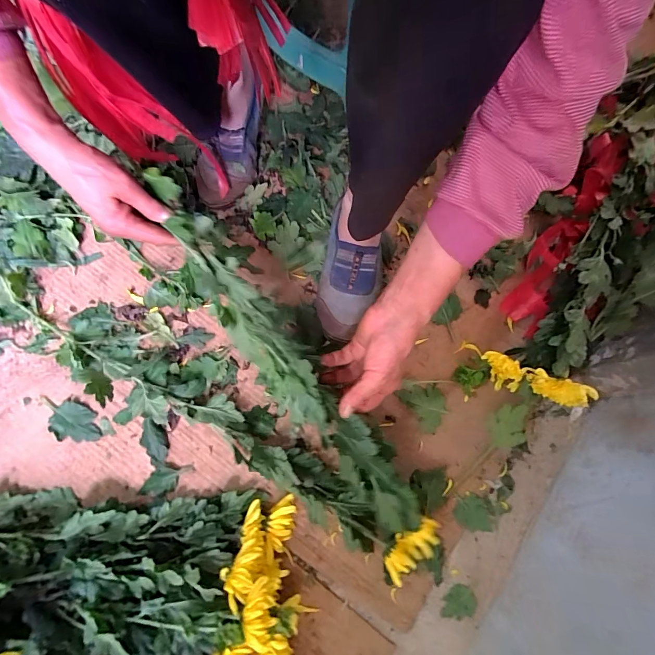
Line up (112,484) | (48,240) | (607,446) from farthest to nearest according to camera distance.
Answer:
(48,240)
(112,484)
(607,446)

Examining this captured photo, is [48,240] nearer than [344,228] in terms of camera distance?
No

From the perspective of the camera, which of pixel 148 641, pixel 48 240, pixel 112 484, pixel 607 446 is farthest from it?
pixel 48 240

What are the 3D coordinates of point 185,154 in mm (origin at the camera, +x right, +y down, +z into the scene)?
(-224, -271, 558)

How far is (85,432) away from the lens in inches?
18.80

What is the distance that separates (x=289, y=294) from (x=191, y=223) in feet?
0.60

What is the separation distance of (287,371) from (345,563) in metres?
0.26

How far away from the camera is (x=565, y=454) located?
47.6cm

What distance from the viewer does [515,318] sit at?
0.51 m

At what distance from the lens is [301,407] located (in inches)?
15.95

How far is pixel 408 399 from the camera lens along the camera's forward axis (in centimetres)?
49.0

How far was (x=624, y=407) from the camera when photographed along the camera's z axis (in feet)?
1.46

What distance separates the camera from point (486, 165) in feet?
0.92

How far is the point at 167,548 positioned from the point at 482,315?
502 millimetres

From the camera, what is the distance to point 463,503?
0.46m

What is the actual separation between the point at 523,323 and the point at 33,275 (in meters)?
0.72

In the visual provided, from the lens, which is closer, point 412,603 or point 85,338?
point 412,603

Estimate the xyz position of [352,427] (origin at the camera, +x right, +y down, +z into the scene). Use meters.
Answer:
(0.028, 0.113, 0.399)

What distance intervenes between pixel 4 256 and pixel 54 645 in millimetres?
489

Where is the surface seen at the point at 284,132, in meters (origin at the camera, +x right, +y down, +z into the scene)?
(-0.073, -0.327, 0.595)

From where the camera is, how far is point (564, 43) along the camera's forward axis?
218 mm

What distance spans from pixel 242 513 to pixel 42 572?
21.2cm

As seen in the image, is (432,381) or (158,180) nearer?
(158,180)
